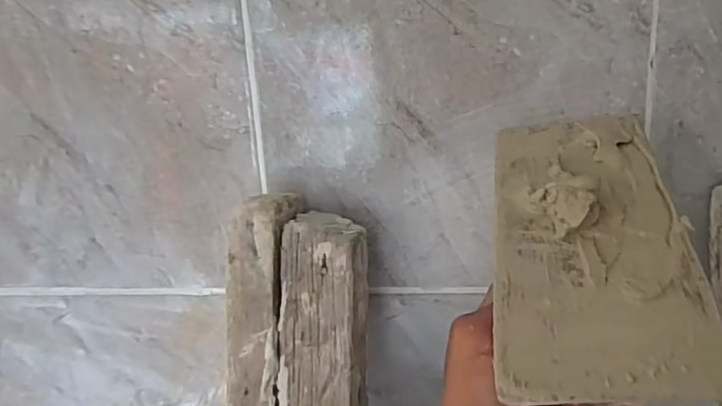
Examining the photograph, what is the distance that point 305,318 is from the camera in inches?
12.87

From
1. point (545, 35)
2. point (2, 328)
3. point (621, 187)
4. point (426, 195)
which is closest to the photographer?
point (621, 187)

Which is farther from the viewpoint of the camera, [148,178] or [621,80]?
[148,178]

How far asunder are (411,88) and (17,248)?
1.022 feet

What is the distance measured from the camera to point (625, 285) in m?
0.22

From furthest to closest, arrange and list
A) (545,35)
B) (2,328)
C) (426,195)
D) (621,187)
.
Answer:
1. (2,328)
2. (426,195)
3. (545,35)
4. (621,187)

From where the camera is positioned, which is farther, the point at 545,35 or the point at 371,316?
the point at 371,316

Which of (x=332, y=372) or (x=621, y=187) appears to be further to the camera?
(x=332, y=372)

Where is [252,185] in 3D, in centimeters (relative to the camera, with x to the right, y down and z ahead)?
(-7.4, -1.2, 37.7)

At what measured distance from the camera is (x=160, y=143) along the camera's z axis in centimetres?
37.6

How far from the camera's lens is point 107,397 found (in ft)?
1.46

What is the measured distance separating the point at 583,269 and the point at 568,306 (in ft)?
0.07

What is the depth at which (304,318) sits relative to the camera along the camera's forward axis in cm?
32.7

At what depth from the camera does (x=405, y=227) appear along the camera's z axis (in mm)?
371

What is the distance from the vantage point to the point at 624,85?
325 mm

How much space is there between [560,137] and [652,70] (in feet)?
0.25

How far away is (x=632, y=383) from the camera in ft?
0.62

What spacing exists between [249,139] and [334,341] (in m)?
0.14

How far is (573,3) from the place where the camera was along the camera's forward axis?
314 mm

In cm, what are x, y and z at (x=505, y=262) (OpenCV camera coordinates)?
(6.6, 2.7, 24.7)

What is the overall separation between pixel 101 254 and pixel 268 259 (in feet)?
0.51

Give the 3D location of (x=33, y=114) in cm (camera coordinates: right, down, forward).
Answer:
(-22.3, -6.1, 38.2)

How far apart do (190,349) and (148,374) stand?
1.68 inches
